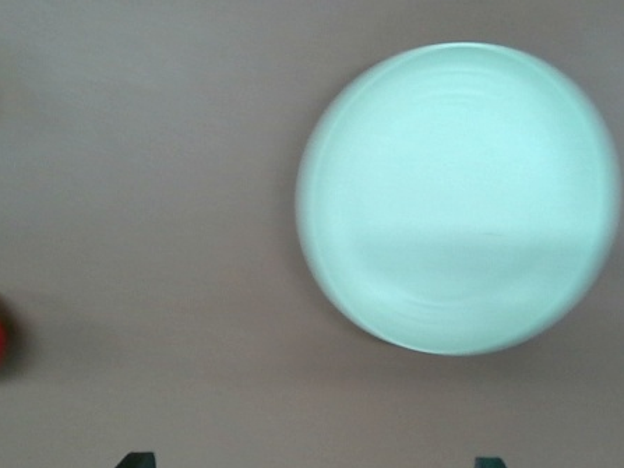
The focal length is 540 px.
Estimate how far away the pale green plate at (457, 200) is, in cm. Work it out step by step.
Real span ≈ 22.9 cm
Edge pixels: (438, 354), (477, 43)
Span in the image = √((477 − 438)² + (354 − 43)²) = 313 px
Depth = focal length × real span / span in the image = 540 × 22.9 / 313 = 39.5 cm
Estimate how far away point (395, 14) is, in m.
0.39
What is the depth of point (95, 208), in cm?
41.3
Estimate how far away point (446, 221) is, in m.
0.41
